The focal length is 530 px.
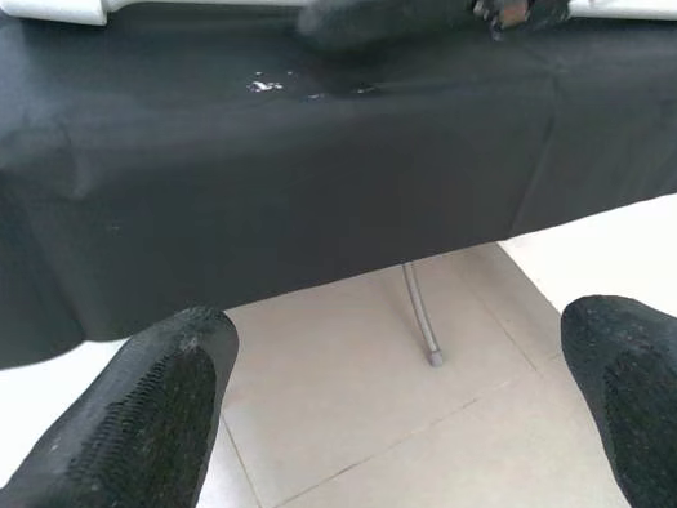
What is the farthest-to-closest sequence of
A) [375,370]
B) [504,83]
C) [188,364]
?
[375,370] > [504,83] > [188,364]

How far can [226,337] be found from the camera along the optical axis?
3.76 inches

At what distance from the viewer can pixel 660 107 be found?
14.40 inches

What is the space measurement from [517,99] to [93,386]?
0.278 meters

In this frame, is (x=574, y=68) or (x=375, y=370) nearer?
(x=574, y=68)

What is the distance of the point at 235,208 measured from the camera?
0.812ft

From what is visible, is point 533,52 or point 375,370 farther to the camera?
point 375,370

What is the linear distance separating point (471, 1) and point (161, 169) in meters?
0.136

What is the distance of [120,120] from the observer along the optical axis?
0.703 ft

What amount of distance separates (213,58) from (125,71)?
0.038 m

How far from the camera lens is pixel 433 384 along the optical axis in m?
0.933

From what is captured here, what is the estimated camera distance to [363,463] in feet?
2.766

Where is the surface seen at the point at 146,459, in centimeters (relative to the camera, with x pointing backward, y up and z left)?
(-6.8, -2.6, 2.4)

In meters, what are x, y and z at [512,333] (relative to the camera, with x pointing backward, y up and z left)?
(-1.019, -0.156, -0.344)

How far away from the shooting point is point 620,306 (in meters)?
0.087

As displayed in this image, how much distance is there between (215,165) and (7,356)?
13.6 cm

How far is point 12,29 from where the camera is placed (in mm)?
239

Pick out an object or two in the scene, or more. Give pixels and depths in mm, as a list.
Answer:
- metal table leg [423, 324]: 973 mm
